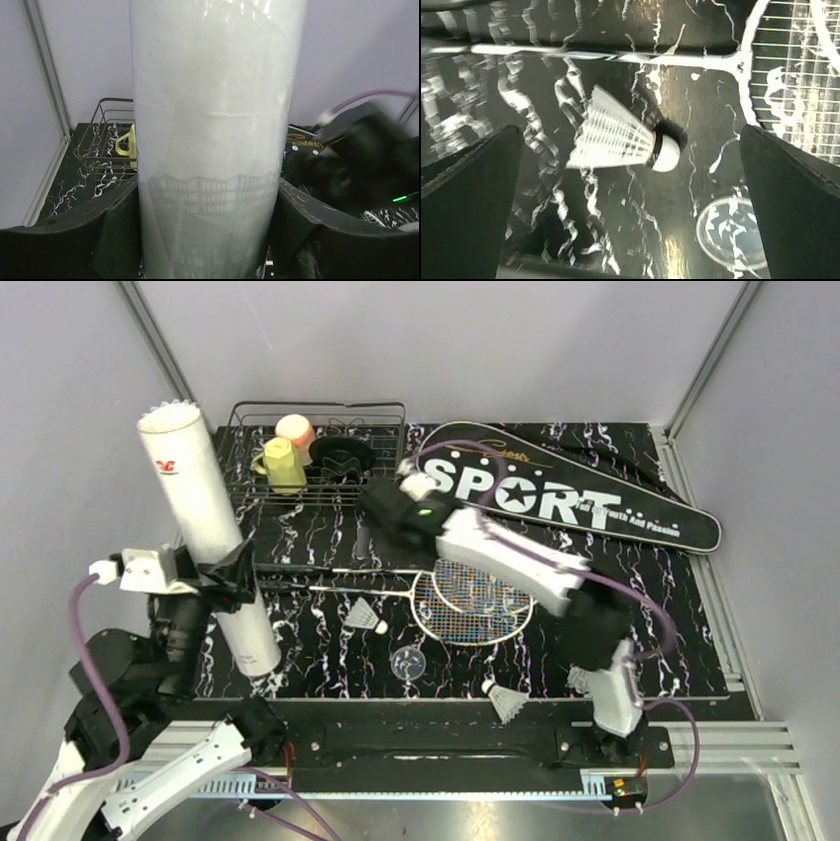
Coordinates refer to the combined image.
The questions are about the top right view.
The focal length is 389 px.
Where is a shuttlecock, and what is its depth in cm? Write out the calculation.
Location: (615, 139)
Endpoints: (580, 125), (678, 161)
Apparent size = √((678 − 580)² + (161 − 125)²) = 104 px
Real size ≈ 7.9 cm
Distance = focal length × real size / apparent size = 389 × 7.9 / 104 = 29.5 cm
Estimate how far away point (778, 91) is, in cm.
26.8
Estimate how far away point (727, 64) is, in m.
0.258
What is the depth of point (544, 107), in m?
0.332
